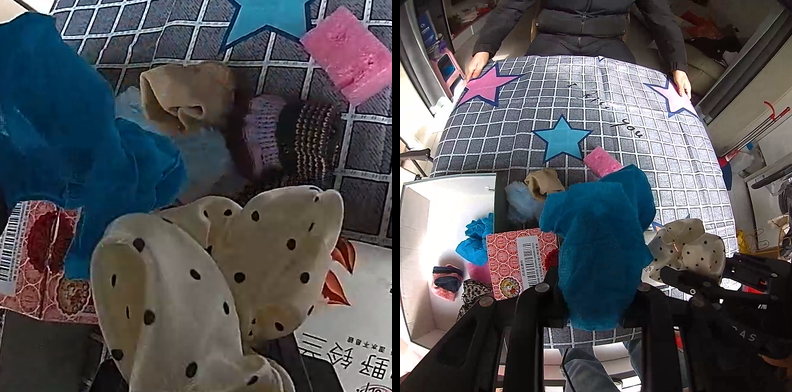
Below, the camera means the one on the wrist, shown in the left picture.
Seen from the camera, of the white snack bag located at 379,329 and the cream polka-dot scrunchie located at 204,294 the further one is the white snack bag.
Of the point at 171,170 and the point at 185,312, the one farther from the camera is the point at 171,170.
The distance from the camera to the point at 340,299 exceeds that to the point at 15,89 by ten centimetres.
